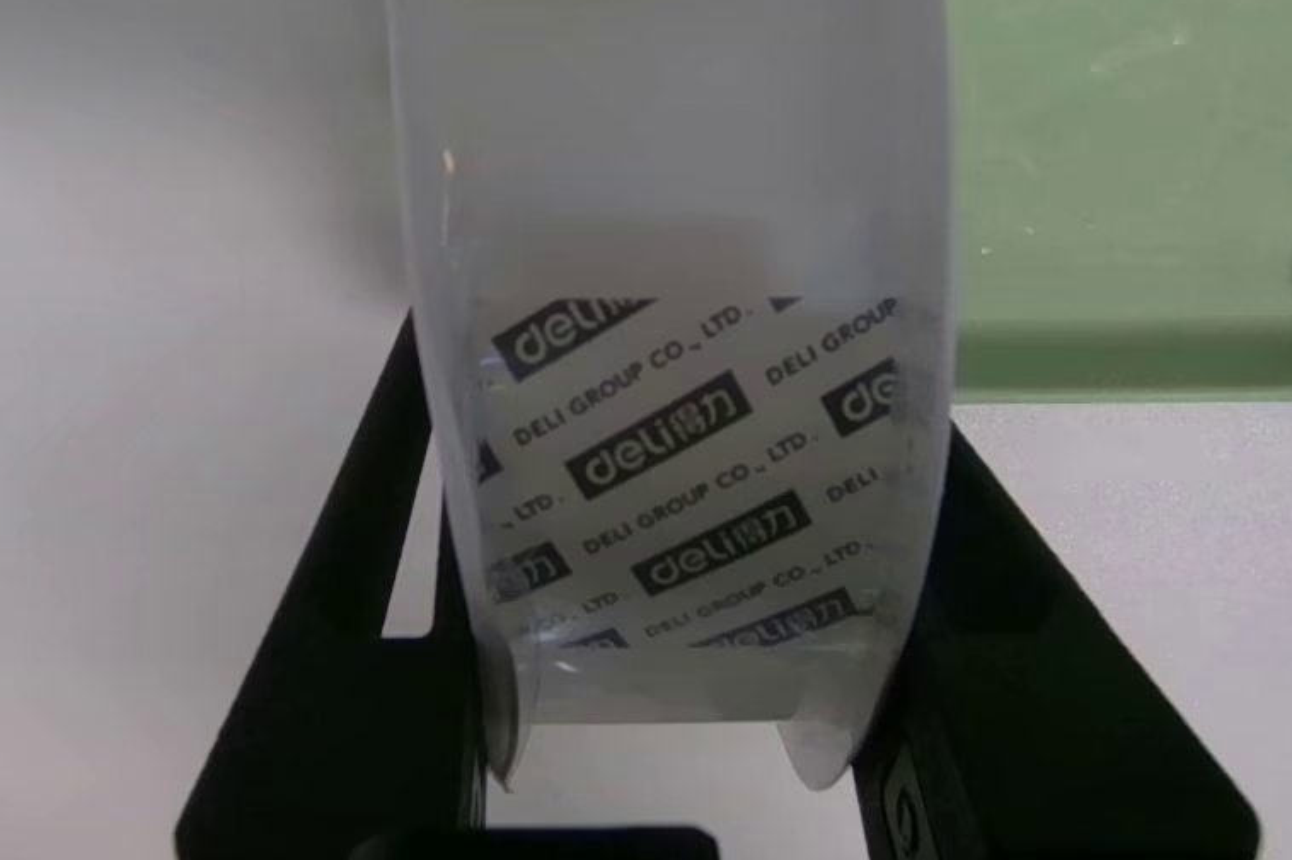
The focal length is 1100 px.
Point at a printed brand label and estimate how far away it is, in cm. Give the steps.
Location: (776, 515)
Endpoints: (640, 584), (803, 506)
Size in pixels = sqrt((803 - 640)**2 + (584 - 506)**2) = 181 px
Real size ~ 1.3 cm
Depth = focal length * real size / size in pixels = 1100 * 1.3 / 181 = 7.9 cm
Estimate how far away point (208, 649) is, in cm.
23.4
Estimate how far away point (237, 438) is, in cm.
20.6
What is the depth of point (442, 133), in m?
0.076
